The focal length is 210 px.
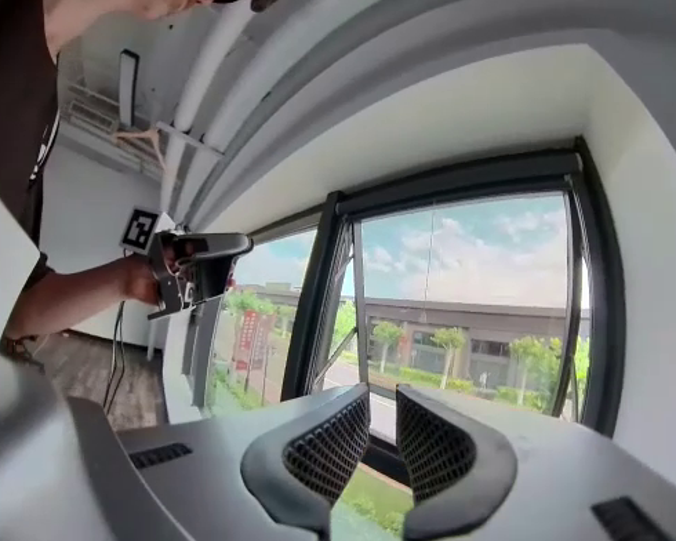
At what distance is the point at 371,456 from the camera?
44.6 cm

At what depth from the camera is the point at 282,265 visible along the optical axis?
120.3cm

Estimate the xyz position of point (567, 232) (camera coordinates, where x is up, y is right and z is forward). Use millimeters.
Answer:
(113, 590, 341)

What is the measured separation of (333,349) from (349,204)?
0.561m

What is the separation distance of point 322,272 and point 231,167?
1012mm

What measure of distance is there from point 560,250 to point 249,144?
1.385 meters

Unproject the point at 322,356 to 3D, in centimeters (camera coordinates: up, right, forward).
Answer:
(-31.3, -6.5, 73.3)

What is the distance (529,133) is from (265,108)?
962 millimetres

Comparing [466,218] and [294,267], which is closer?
[466,218]

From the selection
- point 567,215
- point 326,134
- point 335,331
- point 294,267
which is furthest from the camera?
point 294,267

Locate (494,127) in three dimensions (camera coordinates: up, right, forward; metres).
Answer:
(0.383, 0.382, 0.385)

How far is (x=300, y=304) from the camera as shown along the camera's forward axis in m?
0.809

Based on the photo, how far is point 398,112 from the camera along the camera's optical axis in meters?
0.454

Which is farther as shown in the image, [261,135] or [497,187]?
[261,135]

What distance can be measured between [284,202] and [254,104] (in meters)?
0.479

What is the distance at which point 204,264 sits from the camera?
11.42 inches

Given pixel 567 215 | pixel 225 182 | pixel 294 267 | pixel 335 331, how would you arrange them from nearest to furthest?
pixel 567 215 → pixel 335 331 → pixel 294 267 → pixel 225 182

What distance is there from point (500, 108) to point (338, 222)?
0.663 m

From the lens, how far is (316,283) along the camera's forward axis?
79.3cm

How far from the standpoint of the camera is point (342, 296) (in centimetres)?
79.8

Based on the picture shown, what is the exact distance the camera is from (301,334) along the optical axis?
0.755 metres

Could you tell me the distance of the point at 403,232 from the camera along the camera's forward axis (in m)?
0.702

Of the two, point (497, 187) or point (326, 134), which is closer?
point (497, 187)
